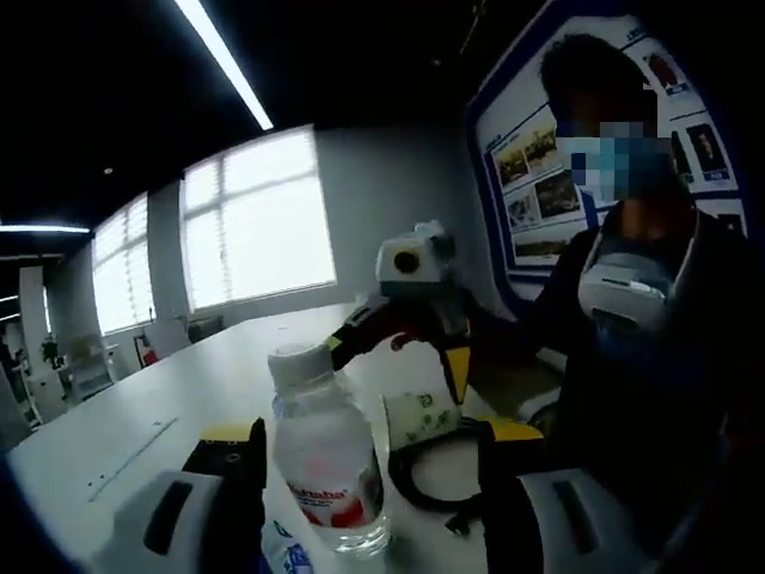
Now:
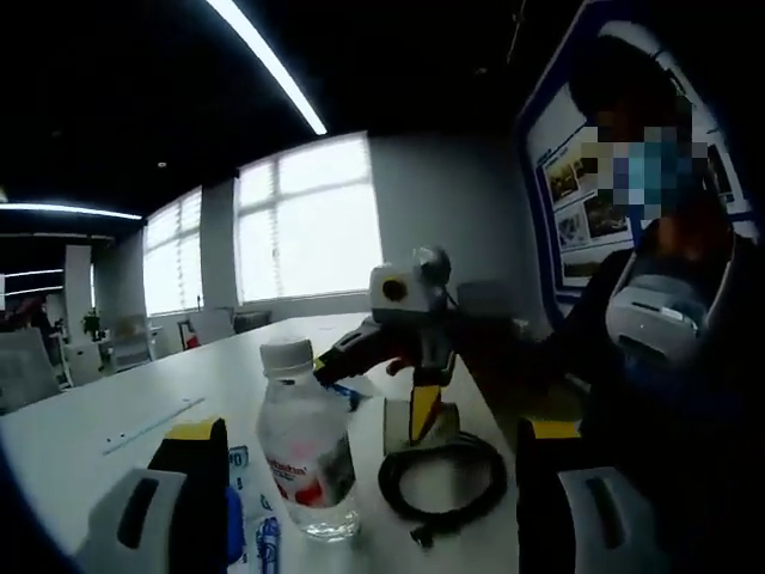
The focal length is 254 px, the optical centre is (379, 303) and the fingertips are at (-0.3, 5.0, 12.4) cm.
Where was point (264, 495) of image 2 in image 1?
[278, 521]
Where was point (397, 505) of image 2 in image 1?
[416, 499]
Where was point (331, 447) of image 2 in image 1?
[368, 462]
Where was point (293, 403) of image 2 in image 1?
[314, 416]
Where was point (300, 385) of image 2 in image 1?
[321, 397]
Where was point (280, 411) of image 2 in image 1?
[300, 426]
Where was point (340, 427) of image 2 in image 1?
[368, 435]
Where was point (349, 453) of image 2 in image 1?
[377, 462]
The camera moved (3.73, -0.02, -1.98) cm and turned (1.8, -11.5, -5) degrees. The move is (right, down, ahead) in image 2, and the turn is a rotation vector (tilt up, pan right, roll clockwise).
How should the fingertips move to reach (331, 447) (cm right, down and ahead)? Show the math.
Match in image 1: (368, 462)
Lens distortion: large, but it has little effect on this depth
Without the rotation = (368, 462) rotated by (-1.8, 11.5, 5) degrees = (405, 475)
Parallax in x = 405 − 331 = 74 px
Pixels from centre = 405 − 379 = 26 px
Depth = (focal length × move right − pixels from centre × move ahead) ÷ parallax = (254 × 3.73 − 26 × (-1.98)) ÷ 74 = (947.42 − (-51.48)) ÷ 74 = 998.9 ÷ 74 = 13.5 cm
Right of the camera ≈ -2.9 cm
Down from the camera ≈ 8.8 cm
Offset = (right, down, depth) − fingertips = (-2.9, 8.8, 13.5) − (-0.3, 5.0, 12.4) = (-2.6, 3.8, 1.1) cm
Between the fingers? no
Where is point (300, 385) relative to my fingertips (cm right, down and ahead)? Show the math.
Match in image 1: (321, 397)
Lens distortion: small
Without the rotation = (321, 397) rotated by (-1.8, 11.5, 5) degrees = (364, 400)
Parallax in x = 364 − 300 = 64 px
Pixels from centre = 364 − 379 = -15 px
Depth = (focal length × move right − pixels from centre × move ahead) ÷ parallax = (254 × 3.73 − (-15) × (-1.98)) ÷ 64 = (947.42 − 29.7) ÷ 64 = 917.72 ÷ 64 = 14.3 cm
Right of the camera ≈ -4.8 cm
Down from the camera ≈ 5.0 cm
Offset = (right, down, depth) − fingertips = (-4.8, 5.0, 14.3) − (-0.3, 5.0, 12.4) = (-4.5, 0.0, 1.9) cm
Between the fingers? no
